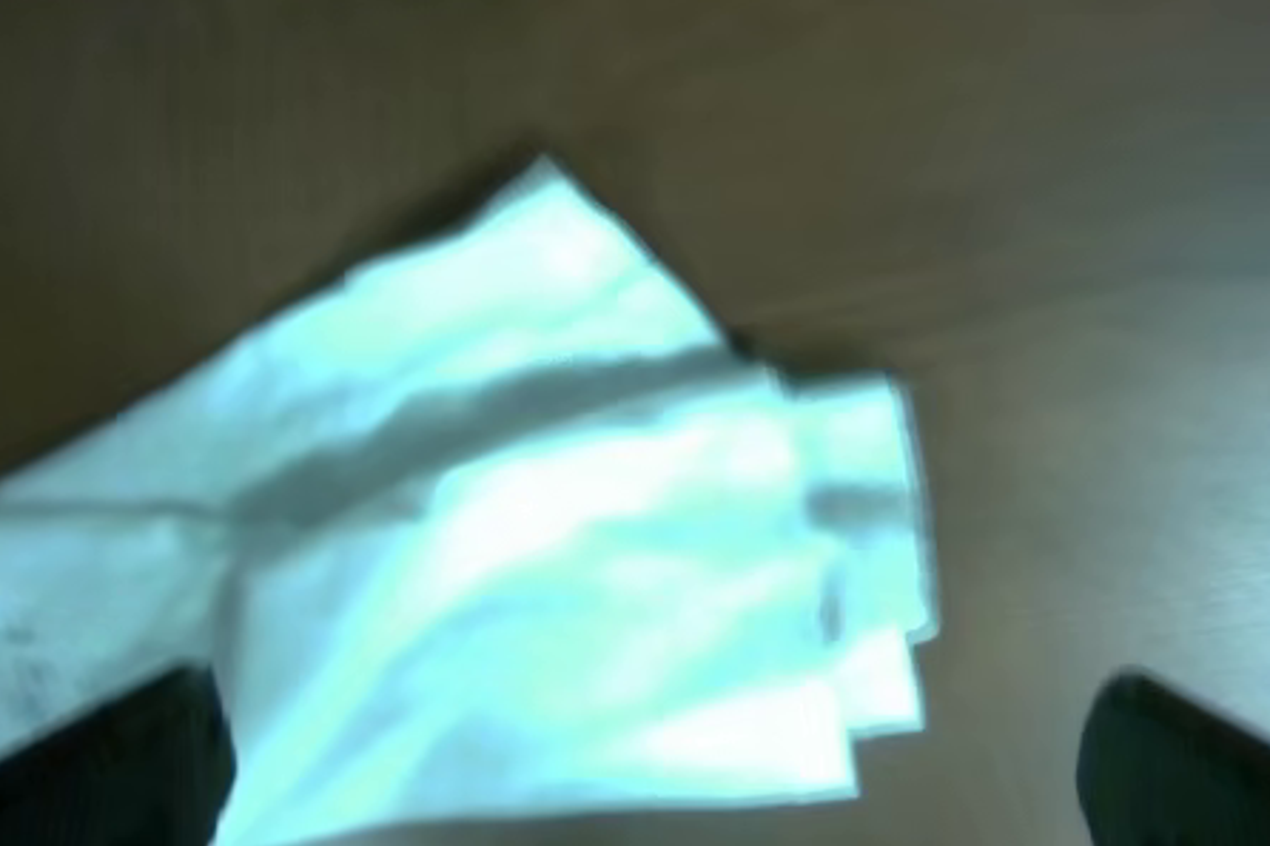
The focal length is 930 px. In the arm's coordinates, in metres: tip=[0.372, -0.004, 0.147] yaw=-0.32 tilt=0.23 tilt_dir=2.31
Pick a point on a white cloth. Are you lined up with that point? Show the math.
White cloth: pixel (528, 551)
Spot straight below the gripper: (777, 333)
Offset right in the image ≈ -0.068 m
Offset up in the image ≈ -0.069 m
Image right, in the arm's axes = (cos(yaw), sin(yaw)) = (cos(-0.32), sin(-0.32)) = (0.949, -0.315)
Image up, in the arm's axes = (-sin(yaw), cos(yaw)) = (0.315, 0.949)
Move = offset right × image right + offset up × image up = -0.068 × (0.949, -0.315) + (-0.069) × (0.315, 0.949) = (-0.086, -0.044) m
Goal = tip + move = (0.372, -0.004) + (-0.086, -0.044) = (0.286, -0.048) m
Distance to move = √((-0.086)² + (-0.044)²) = 0.097 m
Lined up (within 0.02 m)? 0.097 ≥ 0.02, so no
